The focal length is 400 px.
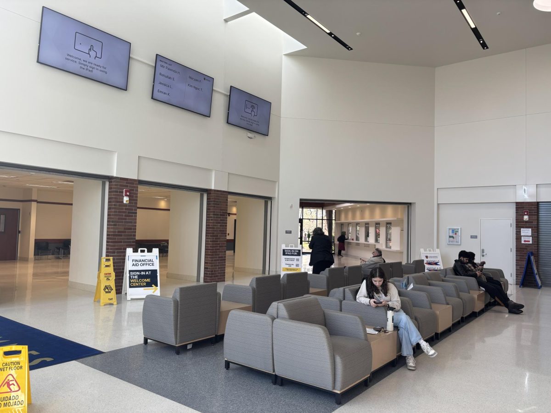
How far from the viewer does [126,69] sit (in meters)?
8.17

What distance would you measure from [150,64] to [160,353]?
21.1 ft

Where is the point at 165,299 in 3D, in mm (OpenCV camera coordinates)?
(-1301, 1101, 4754)

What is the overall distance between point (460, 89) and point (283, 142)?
608 centimetres

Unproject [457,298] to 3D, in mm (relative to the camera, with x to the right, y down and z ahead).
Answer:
(3030, 1525, 6715)

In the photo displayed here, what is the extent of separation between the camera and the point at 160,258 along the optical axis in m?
17.7

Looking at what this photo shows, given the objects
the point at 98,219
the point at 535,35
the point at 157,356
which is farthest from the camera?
the point at 535,35

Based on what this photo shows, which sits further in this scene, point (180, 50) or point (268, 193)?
point (268, 193)

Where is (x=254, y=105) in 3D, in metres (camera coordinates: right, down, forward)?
(-0.59, -2.86, 11.43)

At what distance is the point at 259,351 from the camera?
154 inches

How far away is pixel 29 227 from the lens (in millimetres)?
15383

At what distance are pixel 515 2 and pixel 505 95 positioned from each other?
3.66 metres

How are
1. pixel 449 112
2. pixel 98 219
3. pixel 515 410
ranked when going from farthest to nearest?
pixel 449 112
pixel 98 219
pixel 515 410

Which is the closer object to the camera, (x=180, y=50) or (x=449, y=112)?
(x=180, y=50)

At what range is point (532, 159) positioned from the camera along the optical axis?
11898 millimetres

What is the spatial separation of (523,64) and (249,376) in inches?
496

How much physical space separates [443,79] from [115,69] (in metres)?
10.5

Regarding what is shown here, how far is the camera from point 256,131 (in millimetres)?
11555

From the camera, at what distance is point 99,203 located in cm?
831

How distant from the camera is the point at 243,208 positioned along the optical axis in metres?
13.3

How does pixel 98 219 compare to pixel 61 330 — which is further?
pixel 98 219

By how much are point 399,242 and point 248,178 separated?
7726mm

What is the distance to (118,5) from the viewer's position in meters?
8.13
